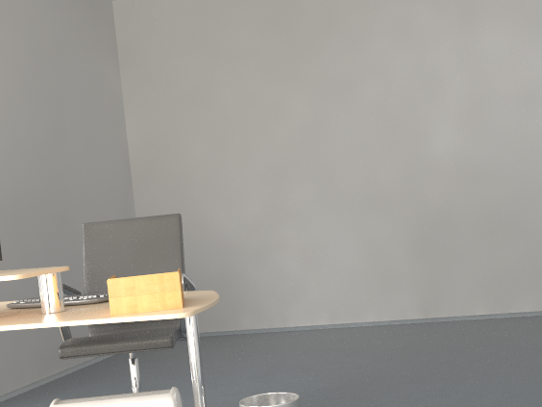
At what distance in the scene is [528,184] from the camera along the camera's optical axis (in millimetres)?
6639

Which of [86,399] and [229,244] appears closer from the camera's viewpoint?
[86,399]

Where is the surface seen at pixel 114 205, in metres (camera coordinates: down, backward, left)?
(0.02, -7.17, 1.31)

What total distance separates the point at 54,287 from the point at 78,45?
4271 mm

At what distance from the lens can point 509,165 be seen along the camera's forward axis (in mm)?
6673

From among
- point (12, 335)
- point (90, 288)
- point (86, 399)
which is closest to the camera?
point (86, 399)

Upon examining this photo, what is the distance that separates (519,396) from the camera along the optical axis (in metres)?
4.06

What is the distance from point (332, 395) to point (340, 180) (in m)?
2.83

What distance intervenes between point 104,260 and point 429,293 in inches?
138

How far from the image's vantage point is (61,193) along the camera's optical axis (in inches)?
250

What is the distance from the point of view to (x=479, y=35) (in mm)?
6724

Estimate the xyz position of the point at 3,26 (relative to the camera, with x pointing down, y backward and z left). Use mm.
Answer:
(-1195, -5856, 1815)

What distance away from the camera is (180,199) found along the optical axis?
743cm

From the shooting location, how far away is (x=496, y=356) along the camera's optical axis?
5124mm

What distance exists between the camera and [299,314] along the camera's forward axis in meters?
7.15

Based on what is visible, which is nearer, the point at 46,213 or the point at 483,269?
the point at 46,213

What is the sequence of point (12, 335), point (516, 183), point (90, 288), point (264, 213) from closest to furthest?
point (90, 288)
point (12, 335)
point (516, 183)
point (264, 213)

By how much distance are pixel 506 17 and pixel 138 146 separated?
3238 millimetres

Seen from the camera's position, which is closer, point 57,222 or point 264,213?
point 57,222

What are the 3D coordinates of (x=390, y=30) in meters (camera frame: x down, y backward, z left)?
(-1.38, -6.91, -0.96)

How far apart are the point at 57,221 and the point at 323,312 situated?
2.31 m

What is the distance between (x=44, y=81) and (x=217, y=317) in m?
2.46

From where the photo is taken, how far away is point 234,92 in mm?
7274
